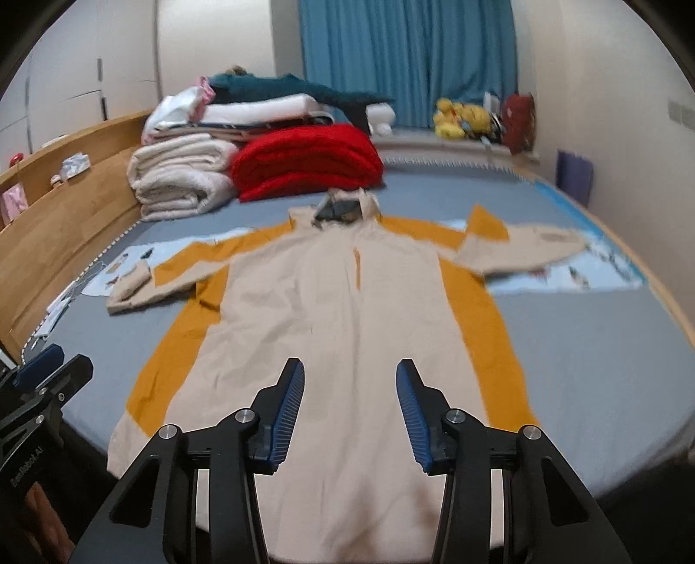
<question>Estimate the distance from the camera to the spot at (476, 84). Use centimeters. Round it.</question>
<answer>143 cm</answer>
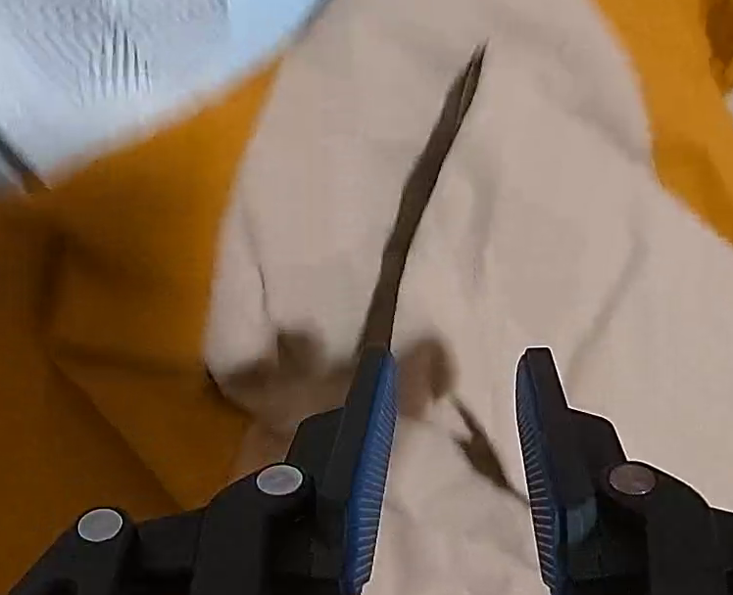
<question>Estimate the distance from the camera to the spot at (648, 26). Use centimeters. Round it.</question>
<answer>21 cm</answer>
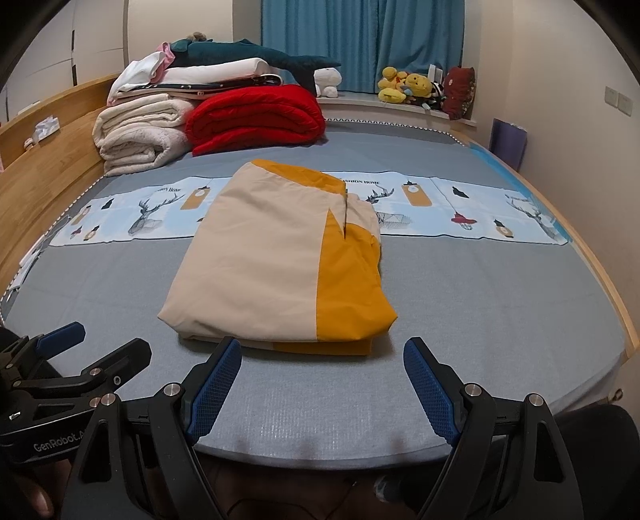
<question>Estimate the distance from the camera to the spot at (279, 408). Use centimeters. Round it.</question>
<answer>26 cm</answer>
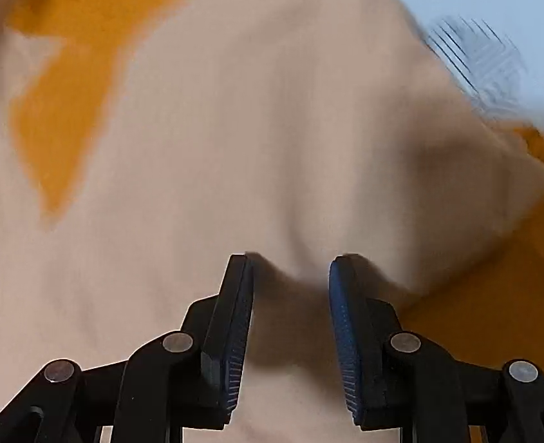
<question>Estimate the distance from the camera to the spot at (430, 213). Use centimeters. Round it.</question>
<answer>12 cm</answer>
